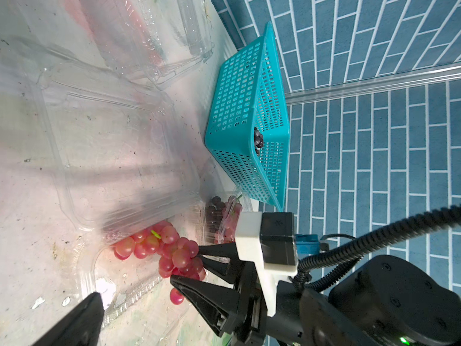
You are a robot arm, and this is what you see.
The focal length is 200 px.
I'm trying to figure out the layout here. Is the teal basket located at x=249, y=103 on the left or the right of the container located at x=149, y=24 in the photo?
Answer:
right
Taking the container located at x=149, y=24 as the starting point, is the teal basket located at x=249, y=103 up or down in the frame?
Answer:
down
